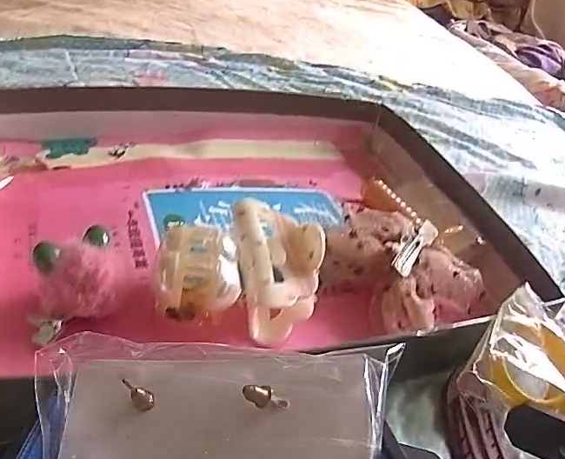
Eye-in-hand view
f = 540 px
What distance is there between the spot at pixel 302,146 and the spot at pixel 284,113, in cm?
2.8 centimeters
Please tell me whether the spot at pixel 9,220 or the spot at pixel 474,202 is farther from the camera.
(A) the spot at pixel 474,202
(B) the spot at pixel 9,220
(A) the spot at pixel 474,202
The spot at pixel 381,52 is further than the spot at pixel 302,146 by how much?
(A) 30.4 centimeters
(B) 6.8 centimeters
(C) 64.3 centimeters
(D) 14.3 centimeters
(A) 30.4 centimeters
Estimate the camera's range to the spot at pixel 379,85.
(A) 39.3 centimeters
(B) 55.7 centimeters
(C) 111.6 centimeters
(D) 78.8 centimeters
(B) 55.7 centimeters
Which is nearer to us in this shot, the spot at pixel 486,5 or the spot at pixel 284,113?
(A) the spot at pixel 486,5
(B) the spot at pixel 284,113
(B) the spot at pixel 284,113
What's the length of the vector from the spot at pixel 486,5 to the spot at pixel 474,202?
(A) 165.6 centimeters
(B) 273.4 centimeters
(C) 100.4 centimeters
(A) 165.6 centimeters
